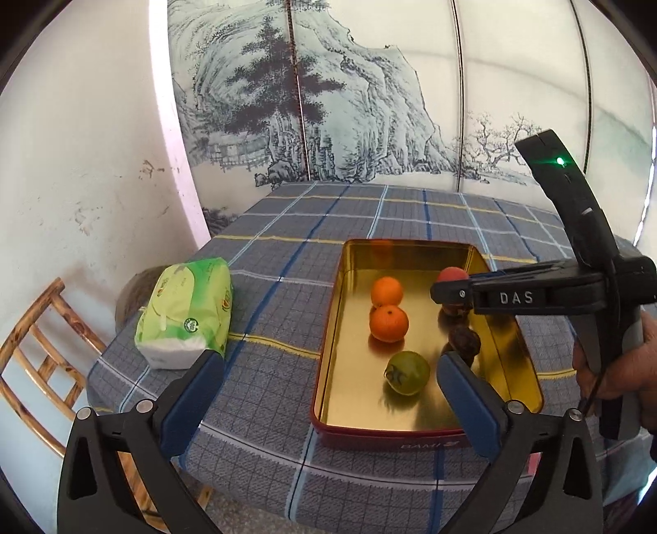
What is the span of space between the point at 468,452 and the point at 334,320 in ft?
0.582

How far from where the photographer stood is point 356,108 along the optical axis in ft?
2.046

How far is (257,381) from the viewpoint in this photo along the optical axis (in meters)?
0.216

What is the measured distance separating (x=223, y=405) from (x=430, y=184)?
79.5 cm

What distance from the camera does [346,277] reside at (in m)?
0.328

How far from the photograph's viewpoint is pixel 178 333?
213 mm

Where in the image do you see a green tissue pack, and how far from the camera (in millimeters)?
(186,312), 226 millimeters

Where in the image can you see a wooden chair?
(49, 369)

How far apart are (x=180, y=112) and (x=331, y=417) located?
1047 mm

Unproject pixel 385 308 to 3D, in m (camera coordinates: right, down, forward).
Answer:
(0.055, 0.030, 0.243)

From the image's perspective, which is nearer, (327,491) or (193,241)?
(327,491)

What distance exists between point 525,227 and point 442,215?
0.212 meters

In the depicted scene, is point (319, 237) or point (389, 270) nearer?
point (389, 270)

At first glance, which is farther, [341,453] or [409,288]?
[409,288]

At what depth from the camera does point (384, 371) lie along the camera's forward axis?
220 mm

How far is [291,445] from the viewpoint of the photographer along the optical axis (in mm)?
168

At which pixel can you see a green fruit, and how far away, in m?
[407, 373], 0.183 m

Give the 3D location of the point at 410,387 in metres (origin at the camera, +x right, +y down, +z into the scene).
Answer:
(0.065, 0.087, 0.181)

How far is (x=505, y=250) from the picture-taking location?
1.198 feet

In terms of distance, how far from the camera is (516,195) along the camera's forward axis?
63.3 cm
